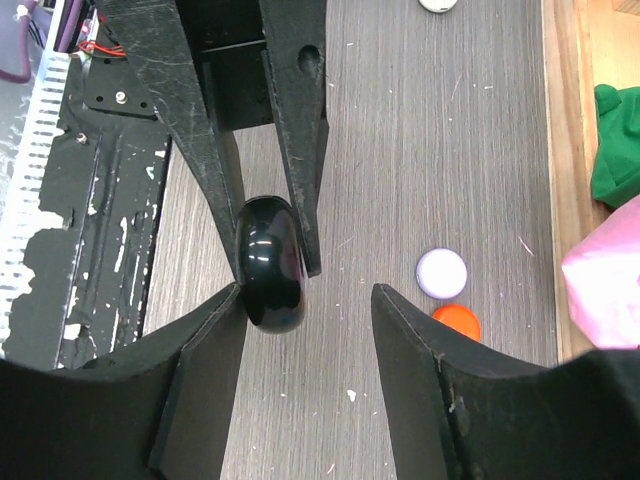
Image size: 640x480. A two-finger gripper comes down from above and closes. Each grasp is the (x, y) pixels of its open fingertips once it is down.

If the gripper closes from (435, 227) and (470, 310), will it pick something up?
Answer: No

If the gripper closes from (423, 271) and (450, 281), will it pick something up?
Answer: No

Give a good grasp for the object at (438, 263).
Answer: [[398, 291], [473, 261]]

